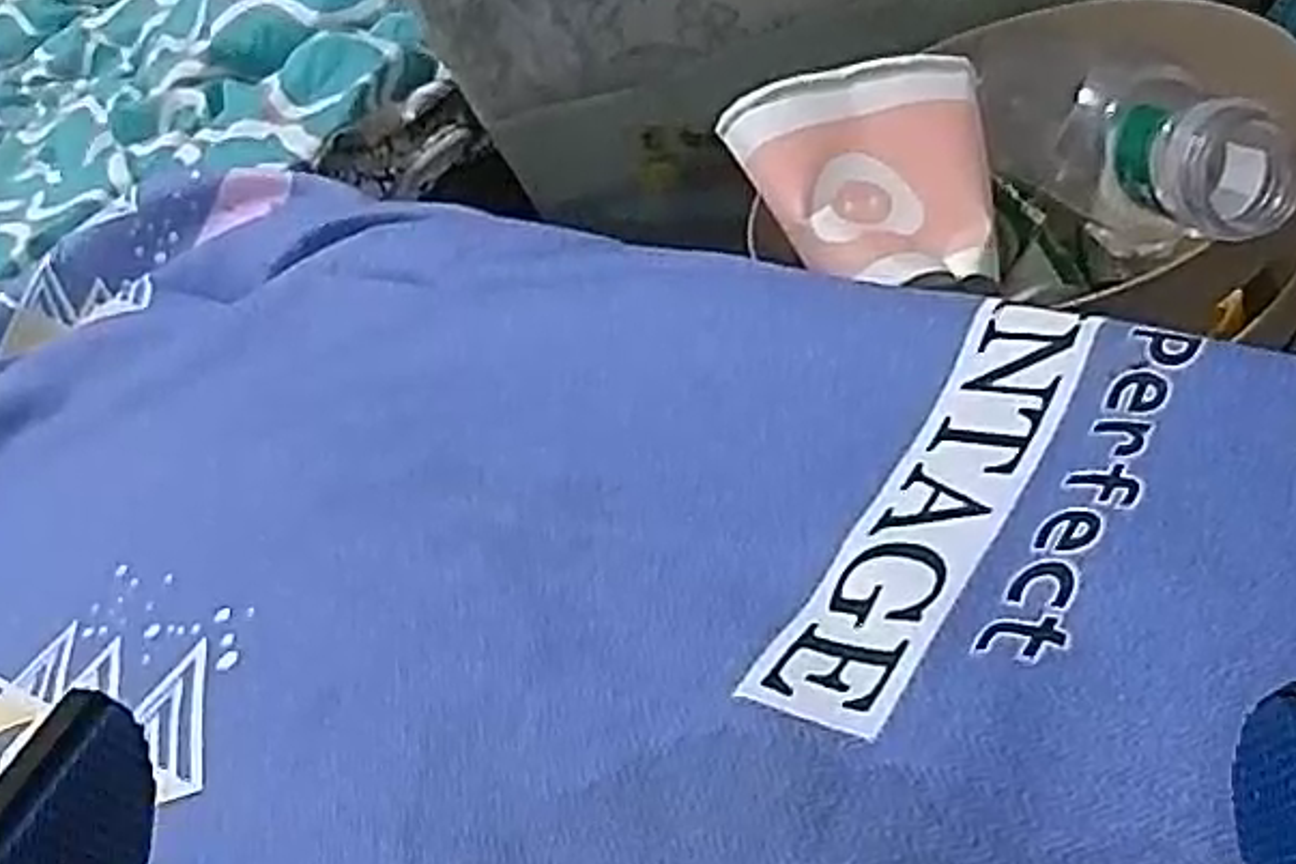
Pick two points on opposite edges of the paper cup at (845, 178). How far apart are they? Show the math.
Actual size: about 7.8 cm
Edges: (754, 191), (987, 160)
Size in pixels = sqrt((987 - 754)^2 + (191 - 160)^2) = 235 px
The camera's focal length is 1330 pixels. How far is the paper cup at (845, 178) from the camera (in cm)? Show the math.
Depth = focal length * actual size / size in pixels = 1330 * 7.8 / 235 = 44.1 cm
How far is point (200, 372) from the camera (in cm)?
55.7
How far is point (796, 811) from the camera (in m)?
0.249
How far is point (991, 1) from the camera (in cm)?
57.6
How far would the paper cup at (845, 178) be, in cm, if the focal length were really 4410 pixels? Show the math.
Depth = focal length * actual size / size in pixels = 4410 * 7.8 / 235 = 146.4 cm
